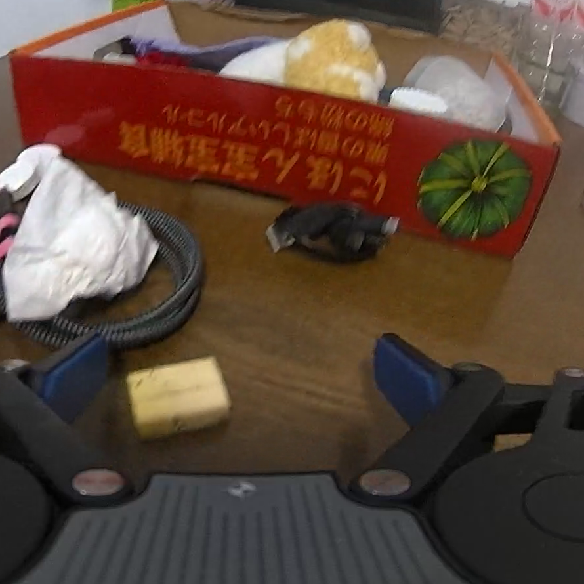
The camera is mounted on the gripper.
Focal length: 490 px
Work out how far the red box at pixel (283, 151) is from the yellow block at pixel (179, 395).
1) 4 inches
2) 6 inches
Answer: 2) 6 inches
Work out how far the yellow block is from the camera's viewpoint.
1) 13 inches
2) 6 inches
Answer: 2) 6 inches
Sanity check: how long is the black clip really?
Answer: 2 inches
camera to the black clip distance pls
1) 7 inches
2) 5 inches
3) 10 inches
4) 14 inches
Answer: 3) 10 inches
